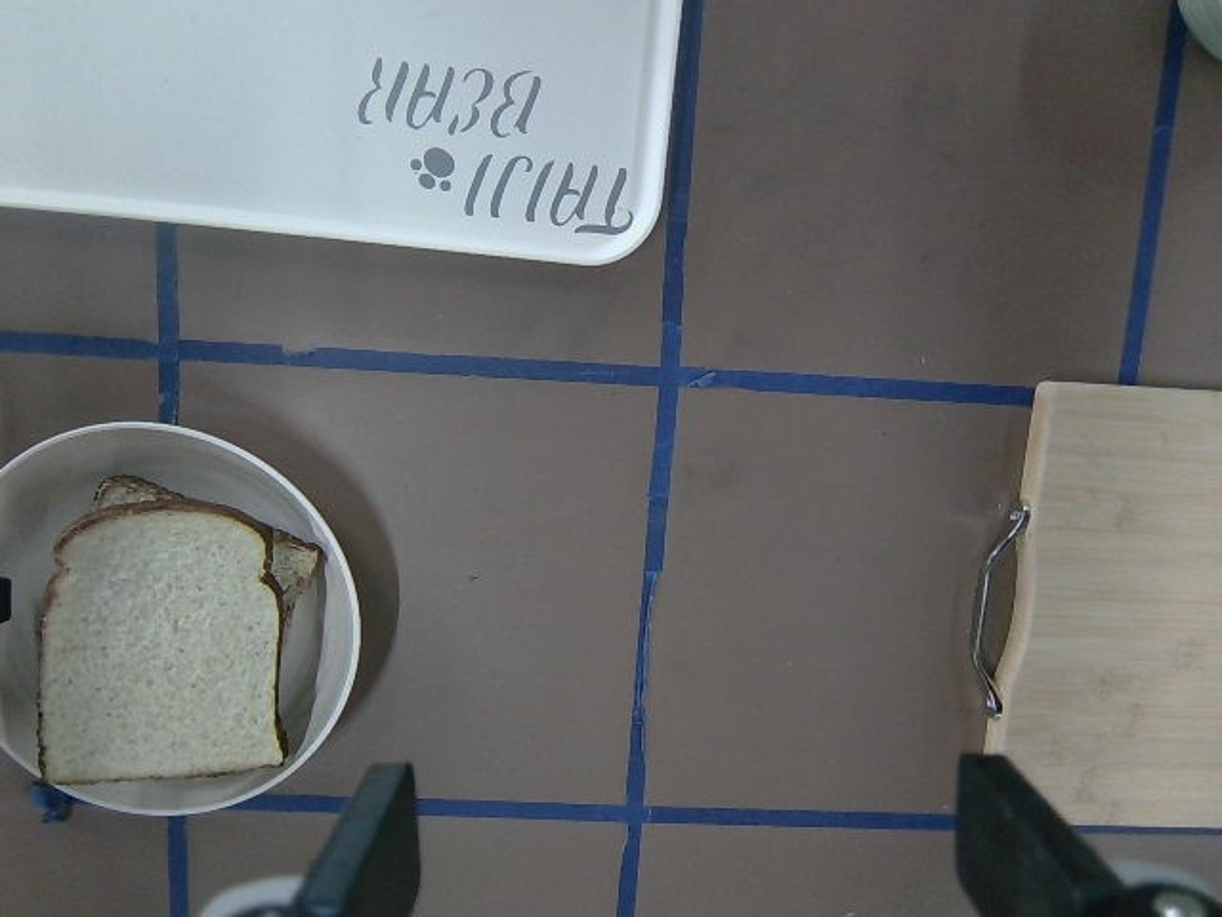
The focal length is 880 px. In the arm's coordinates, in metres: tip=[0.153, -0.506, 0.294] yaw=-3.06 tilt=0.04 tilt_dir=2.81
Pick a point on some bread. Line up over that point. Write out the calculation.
Bread: pixel (163, 612)
Where the gripper would land: (617, 509)
Gap right in the picture ~ -0.212 m
Gap up in the picture ~ -0.035 m
Picture right, in the arm's axes = (cos(yaw), sin(yaw)) = (cos(-3.06), sin(-3.06)) = (-0.997, -0.082)
Picture up, in the arm's axes = (-sin(yaw), cos(yaw)) = (0.082, -0.997)
Move = gap right * picture right + gap up * picture up = -0.212 * (-0.997, -0.082) + (-0.035) * (0.082, -0.997) = (0.208, 0.052) m
Goal = tip + move = (0.153, -0.506) + (0.208, 0.052) = (0.361, -0.454) m
Length of the move = sqrt(0.208**2 + 0.052**2) = 0.214 m
Lined up to begin with (within 0.02 m)? 0.214 >= 0.02, so no
